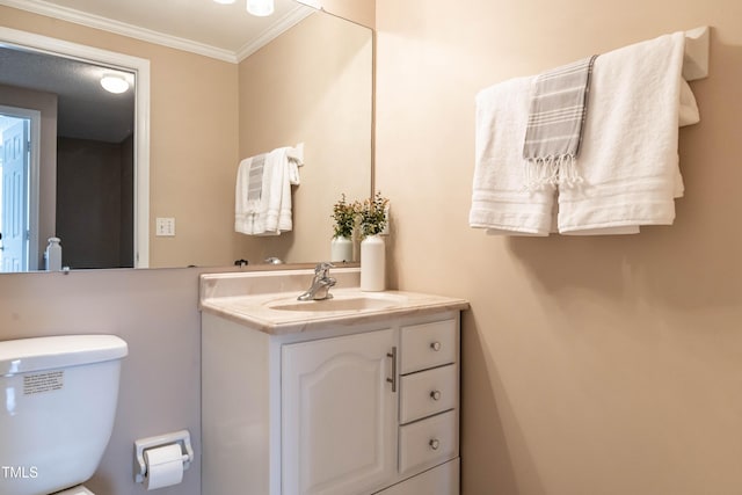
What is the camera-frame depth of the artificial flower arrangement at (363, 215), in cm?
177.5
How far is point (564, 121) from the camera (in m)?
1.12
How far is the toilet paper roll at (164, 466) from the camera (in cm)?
127.9
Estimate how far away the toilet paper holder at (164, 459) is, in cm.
133.4
